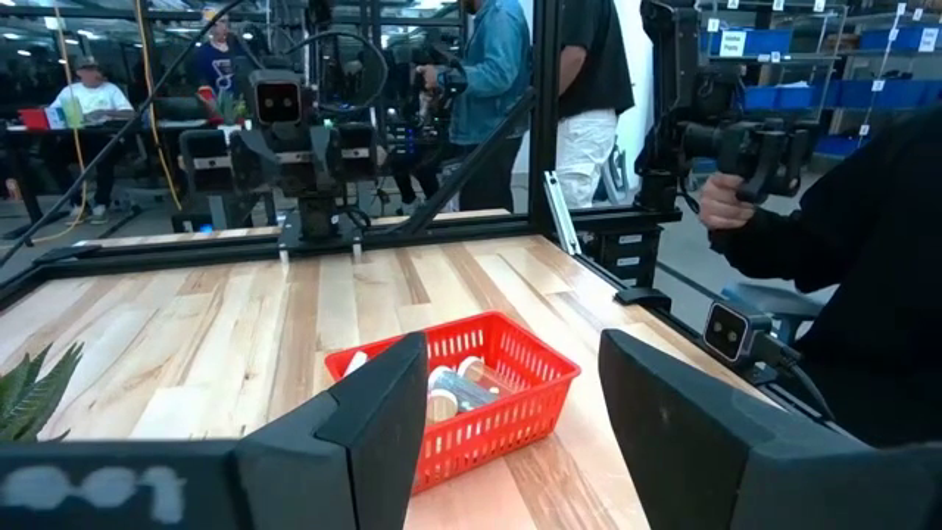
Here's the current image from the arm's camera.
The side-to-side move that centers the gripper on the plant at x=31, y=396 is 30.1 centimetres left.
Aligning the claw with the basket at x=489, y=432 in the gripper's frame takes 0.1 centimetres left and 14.9 centimetres down.
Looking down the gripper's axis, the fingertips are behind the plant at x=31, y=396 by 16.5 centimetres.
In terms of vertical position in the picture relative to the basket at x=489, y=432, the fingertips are further up.
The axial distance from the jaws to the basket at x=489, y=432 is 15.9 centimetres.
